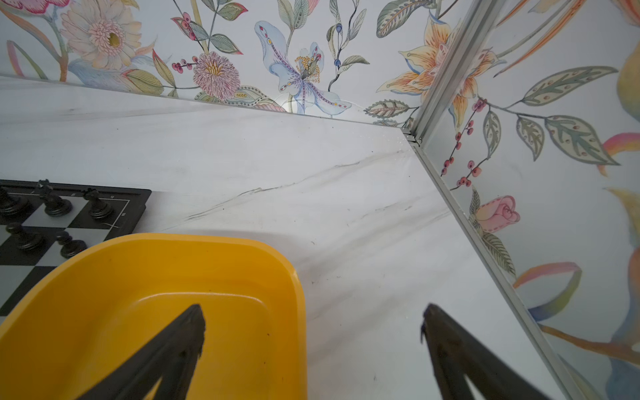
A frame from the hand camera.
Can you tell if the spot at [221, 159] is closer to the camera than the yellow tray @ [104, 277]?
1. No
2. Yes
1. No
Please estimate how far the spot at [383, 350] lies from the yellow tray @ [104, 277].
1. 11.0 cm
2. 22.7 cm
2. 22.7 cm
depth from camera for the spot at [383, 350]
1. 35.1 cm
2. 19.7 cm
2. 19.7 cm
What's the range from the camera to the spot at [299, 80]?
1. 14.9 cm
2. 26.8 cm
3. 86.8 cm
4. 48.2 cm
4. 48.2 cm
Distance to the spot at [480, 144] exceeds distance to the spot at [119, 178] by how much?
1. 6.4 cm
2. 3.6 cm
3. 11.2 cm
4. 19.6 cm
3. 11.2 cm
